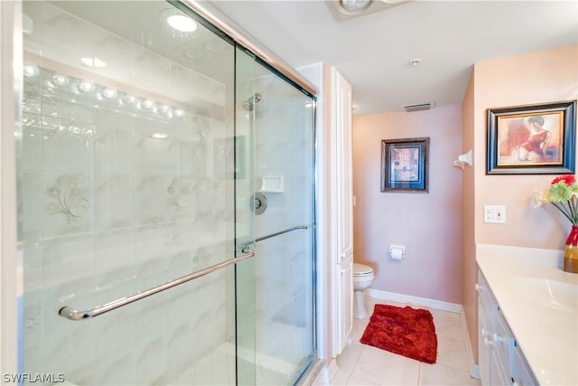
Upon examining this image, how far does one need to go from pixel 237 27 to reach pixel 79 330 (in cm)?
167

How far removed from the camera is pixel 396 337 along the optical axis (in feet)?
8.05

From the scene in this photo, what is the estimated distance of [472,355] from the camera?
6.84 feet

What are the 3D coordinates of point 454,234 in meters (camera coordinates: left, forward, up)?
(-1.70, 2.93, -0.43)

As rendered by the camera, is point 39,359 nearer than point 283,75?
Yes

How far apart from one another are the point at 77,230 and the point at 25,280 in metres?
0.28

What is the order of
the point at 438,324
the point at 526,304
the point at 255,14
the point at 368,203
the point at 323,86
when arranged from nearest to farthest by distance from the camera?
the point at 526,304
the point at 255,14
the point at 323,86
the point at 438,324
the point at 368,203

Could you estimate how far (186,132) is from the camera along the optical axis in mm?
1893

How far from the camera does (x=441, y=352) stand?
226 cm

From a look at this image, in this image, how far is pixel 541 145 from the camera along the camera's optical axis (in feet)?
5.73

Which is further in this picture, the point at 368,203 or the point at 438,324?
the point at 368,203

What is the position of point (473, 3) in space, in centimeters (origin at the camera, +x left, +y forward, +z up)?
(-83, 129, 85)

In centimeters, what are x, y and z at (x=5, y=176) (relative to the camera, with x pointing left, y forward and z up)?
(60, 60, 3)

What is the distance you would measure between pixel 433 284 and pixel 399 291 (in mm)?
370

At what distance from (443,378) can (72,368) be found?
2.24m

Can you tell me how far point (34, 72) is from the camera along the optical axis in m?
1.25

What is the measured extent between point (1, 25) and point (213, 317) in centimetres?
191

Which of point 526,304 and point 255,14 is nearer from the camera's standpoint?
point 526,304

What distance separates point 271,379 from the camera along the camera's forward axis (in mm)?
1826

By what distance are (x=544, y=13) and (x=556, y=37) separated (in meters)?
0.33

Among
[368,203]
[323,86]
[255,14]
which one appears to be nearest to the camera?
[255,14]

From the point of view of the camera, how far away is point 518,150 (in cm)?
179

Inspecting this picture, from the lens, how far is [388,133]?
10.5ft
